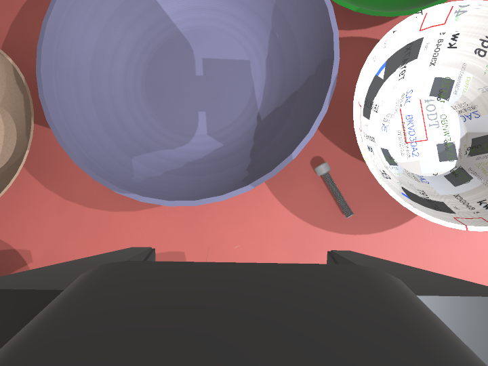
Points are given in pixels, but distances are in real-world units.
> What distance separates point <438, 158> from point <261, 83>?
0.13 m.
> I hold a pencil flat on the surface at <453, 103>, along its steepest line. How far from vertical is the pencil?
35 degrees.
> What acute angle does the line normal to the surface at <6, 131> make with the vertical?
0 degrees.
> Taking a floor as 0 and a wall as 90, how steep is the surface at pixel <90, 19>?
53 degrees.
